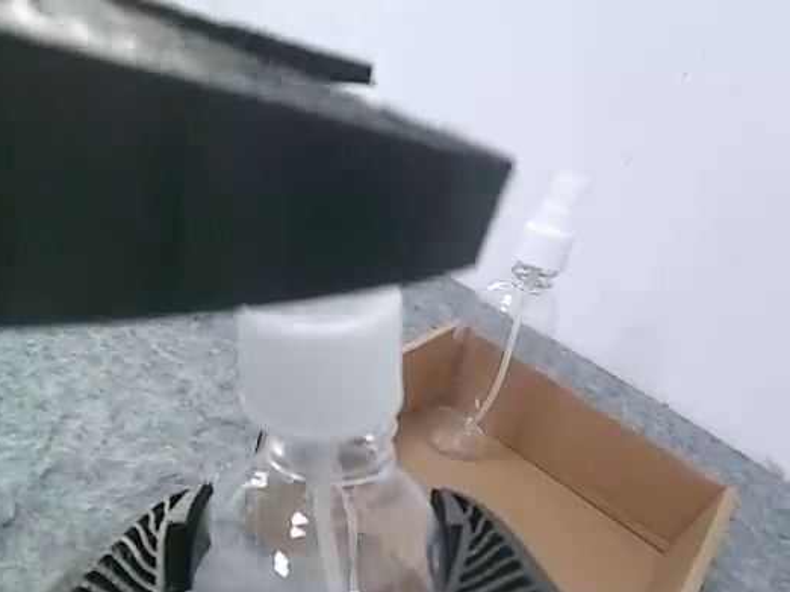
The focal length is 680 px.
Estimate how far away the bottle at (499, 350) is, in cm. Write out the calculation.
True size: about 14.9 cm
Edges: (453, 456), (576, 174)
Size in pixels = sqrt((576 - 453)^2 + (456 - 174)^2) = 308 px
Distance from the camera = focal length * true size / size in pixels = 680 * 14.9 / 308 = 32.9 cm
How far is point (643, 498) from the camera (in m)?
0.331
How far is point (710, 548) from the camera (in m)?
0.268
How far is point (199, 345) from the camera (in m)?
0.375
